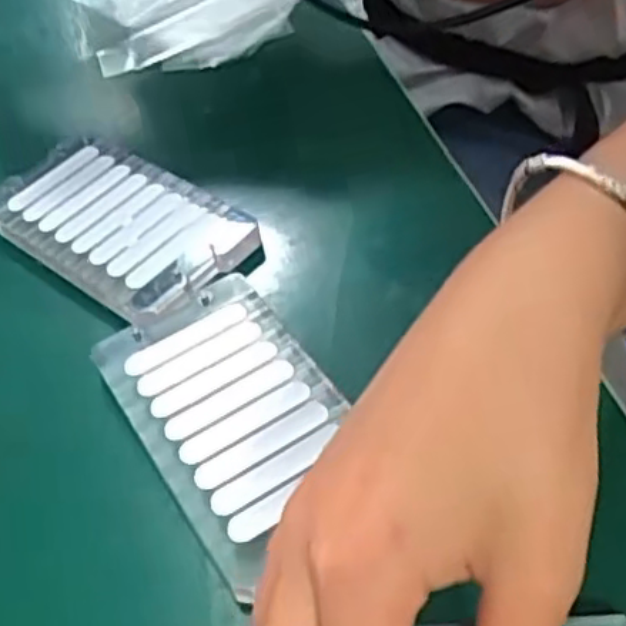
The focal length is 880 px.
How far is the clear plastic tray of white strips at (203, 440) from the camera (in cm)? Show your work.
Edge pixels: (97, 345), (252, 605)
Real span ~ 11.0 cm
Span in pixels = sqrt((252 - 97)**2 + (605 - 345)**2) = 303 px
Depth = focal length * real span / span in pixels = 880 * 11.0 / 303 = 31.9 cm
